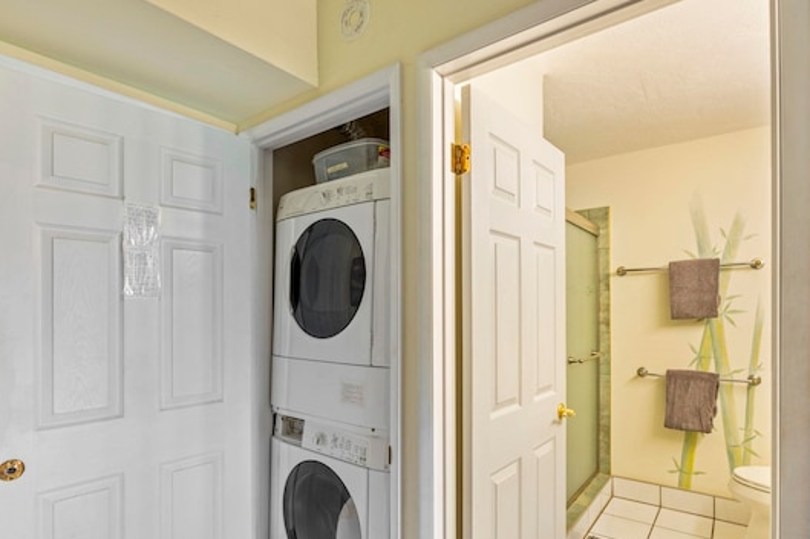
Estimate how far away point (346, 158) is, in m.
1.71
